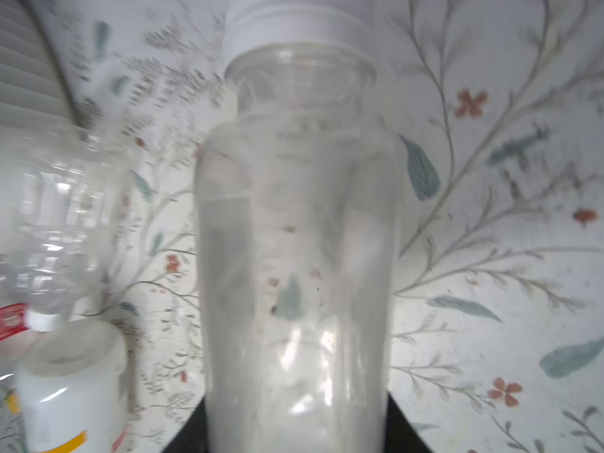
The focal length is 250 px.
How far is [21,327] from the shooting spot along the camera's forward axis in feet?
0.853

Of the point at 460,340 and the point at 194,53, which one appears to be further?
the point at 194,53

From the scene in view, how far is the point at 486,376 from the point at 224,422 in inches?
5.54

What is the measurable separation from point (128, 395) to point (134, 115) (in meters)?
0.244

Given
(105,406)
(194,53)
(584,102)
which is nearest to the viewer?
(584,102)

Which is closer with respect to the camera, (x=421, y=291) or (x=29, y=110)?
(x=421, y=291)

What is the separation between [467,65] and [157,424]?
0.349 metres

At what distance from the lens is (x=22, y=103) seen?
187 millimetres

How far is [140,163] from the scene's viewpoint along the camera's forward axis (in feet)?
0.675

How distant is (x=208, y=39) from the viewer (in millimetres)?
170

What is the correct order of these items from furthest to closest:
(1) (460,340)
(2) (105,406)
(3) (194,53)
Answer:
(2) (105,406), (3) (194,53), (1) (460,340)

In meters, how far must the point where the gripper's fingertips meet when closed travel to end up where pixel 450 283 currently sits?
0.094

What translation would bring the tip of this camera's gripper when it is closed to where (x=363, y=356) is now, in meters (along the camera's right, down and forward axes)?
(0.037, 0.019, 0.049)

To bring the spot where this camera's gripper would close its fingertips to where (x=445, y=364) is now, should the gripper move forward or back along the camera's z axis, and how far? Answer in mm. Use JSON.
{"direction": "forward", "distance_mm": 48}

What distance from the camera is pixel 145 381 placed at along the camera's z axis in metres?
0.239

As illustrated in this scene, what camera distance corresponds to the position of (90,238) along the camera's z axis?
0.670 feet

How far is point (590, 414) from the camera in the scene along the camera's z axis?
0.406 feet

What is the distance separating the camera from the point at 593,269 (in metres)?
0.116

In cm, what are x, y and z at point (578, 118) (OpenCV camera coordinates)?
(12.0, -4.4, 11.1)

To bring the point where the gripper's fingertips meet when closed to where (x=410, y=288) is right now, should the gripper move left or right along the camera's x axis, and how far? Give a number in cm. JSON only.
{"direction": "right", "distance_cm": 6.3}

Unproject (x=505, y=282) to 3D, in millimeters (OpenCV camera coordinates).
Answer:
(102, 26, 129)

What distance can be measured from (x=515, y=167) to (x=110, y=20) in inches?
11.61

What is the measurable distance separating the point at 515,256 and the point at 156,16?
27.0 cm

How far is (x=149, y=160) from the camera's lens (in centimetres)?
20.2

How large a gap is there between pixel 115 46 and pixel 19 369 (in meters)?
0.239

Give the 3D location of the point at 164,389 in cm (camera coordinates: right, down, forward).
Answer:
(-12.5, 13.8, 23.0)
